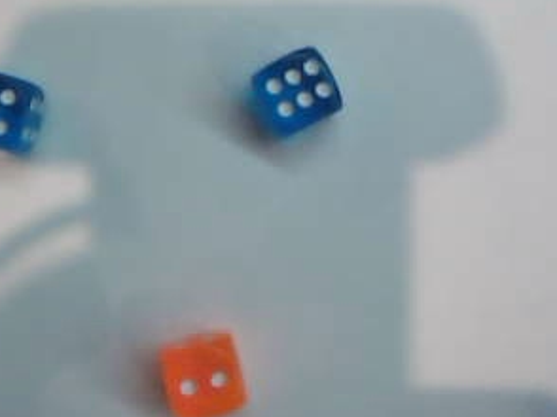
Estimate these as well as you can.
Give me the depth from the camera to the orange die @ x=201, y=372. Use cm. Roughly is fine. Measured from the camera, the orange die @ x=201, y=372 is 13 cm away.
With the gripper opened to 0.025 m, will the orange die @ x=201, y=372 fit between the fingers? Yep.
